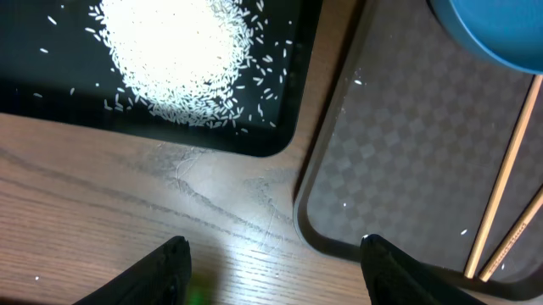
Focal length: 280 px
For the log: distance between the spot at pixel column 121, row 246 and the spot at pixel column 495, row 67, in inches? 15.1in
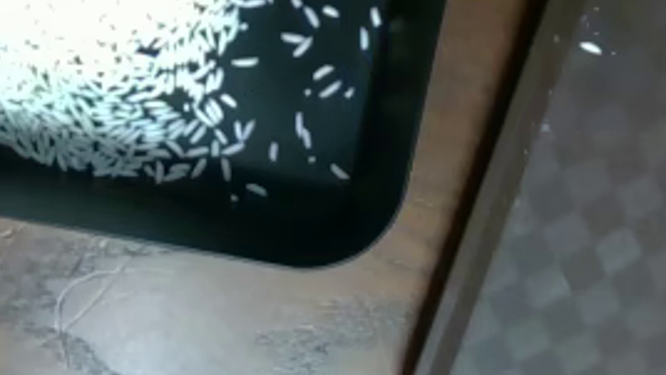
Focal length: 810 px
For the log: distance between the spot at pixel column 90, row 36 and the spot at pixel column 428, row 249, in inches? 4.6in
